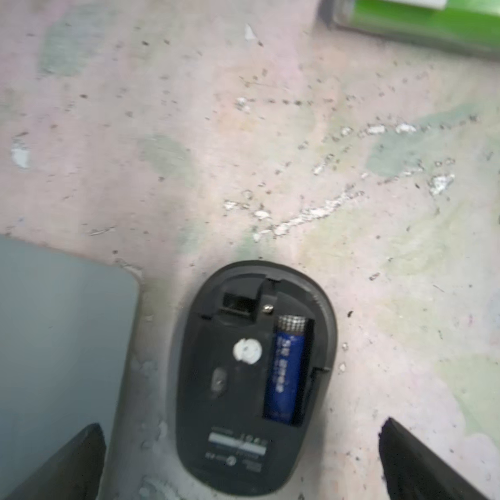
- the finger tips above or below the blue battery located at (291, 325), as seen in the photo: below
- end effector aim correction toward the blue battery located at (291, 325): 18 millimeters to the right, 21 millimeters up
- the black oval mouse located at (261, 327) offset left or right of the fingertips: 7 millimeters to the right
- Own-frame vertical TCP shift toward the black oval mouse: up
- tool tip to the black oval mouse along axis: 23 millimeters
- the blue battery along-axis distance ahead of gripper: 24 millimeters
